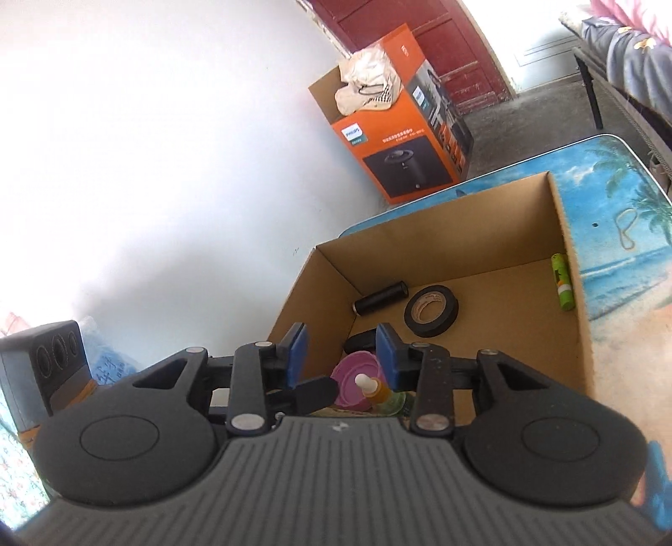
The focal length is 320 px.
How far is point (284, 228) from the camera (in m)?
1.206
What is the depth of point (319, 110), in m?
1.485
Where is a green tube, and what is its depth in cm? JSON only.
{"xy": [563, 281], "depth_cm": 25.8}
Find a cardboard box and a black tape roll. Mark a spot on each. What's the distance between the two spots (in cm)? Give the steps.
Cardboard box: at (414, 148), depth ≈ 129.4 cm
Black tape roll: at (430, 326), depth ≈ 33.9 cm
Offset across the image ≈ 59.3 cm
Depth offset = 129.4 − 33.9 = 95.5 cm
Total distance = √(offset across the image² + depth offset²) = √(59.3² + 95.5²) = 112.4 cm
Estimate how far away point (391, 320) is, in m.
0.407
